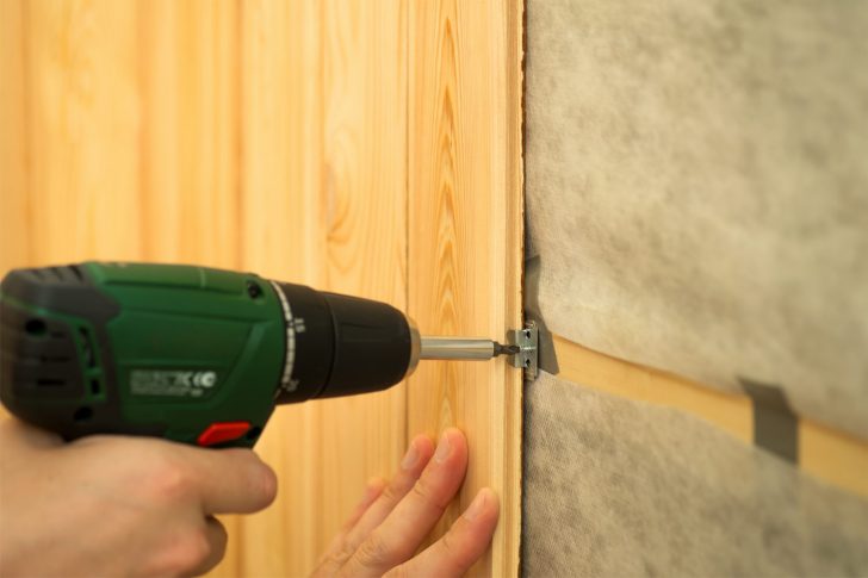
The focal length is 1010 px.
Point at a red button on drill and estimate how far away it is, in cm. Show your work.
Position in the image: (222, 433)
Endpoints: (196, 440), (249, 424)
Span in pixels = √((249 - 196)² + (440 - 424)²) = 55 px
Physical span ≈ 2.7 cm
Depth = focal length · physical span / span in pixels = 1010 · 2.7 / 55 = 49.6 cm
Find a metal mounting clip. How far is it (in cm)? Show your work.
Position in the image: (525, 348)
Endpoints: (525, 323), (528, 380)
Span in pixels = √((528 - 525)² + (380 - 323)²) = 57 px
Physical span ≈ 3.0 cm
Depth = focal length · physical span / span in pixels = 1010 · 3.0 / 57 = 53.2 cm
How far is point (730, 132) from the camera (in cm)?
38.6
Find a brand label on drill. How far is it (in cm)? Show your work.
Position in the image: (172, 383)
Endpoints: (130, 383), (216, 383)
Span in pixels = 216 - 130 = 86 px
Physical span ≈ 3.9 cm
Depth = focal length · physical span / span in pixels = 1010 · 3.9 / 86 = 45.8 cm
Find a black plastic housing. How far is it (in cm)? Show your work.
Position in the image: (343, 345)
Endpoints: (295, 337), (409, 354)
Span in pixels = √((409 - 295)² + (354 - 337)²) = 115 px
Physical span ≈ 5.9 cm
Depth = focal length · physical span / span in pixels = 1010 · 5.9 / 115 = 51.8 cm
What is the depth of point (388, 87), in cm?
68.4
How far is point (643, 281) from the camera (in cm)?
43.0
